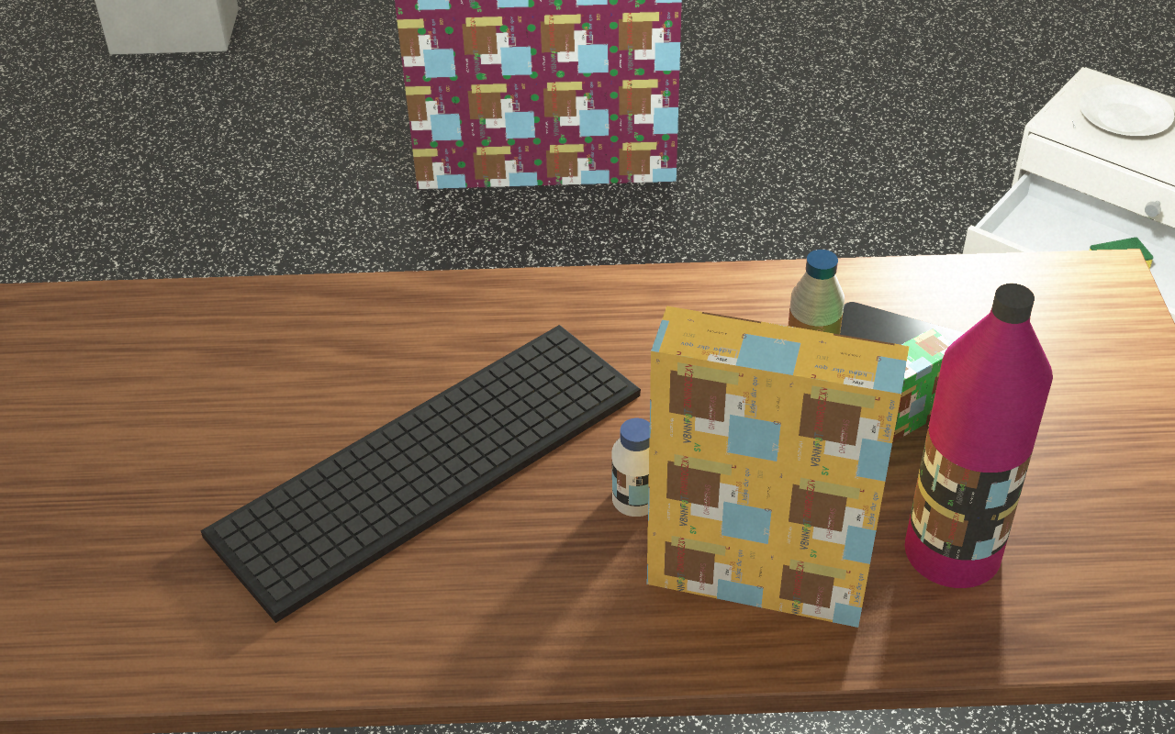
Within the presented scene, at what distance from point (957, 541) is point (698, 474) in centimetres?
25.0

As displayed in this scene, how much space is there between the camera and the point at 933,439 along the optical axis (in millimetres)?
1245

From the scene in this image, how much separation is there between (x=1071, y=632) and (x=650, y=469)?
1.328 feet

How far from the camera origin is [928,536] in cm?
130.6

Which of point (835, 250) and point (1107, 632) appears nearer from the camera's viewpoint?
point (1107, 632)

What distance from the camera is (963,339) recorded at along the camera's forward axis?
3.905 ft

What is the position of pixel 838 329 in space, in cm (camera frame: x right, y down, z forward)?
(24.9, -3.7, 146.6)

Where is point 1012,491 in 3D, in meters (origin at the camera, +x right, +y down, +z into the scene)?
(0.360, 0.105, 1.251)

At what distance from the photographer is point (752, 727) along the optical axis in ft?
7.447

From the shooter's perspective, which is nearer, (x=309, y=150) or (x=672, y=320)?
(x=672, y=320)

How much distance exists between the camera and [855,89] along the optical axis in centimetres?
352.8

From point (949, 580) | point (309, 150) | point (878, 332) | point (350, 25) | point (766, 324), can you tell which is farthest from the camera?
point (350, 25)

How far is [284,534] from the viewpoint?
1.367 meters

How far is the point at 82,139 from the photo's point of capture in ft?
11.266

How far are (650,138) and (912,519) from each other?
1.969m

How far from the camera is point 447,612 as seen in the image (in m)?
1.320

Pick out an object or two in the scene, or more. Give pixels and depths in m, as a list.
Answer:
- bottle (979, 444): 1.203 m
- keyboard (415, 471): 1.421 m

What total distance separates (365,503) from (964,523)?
1.795 ft
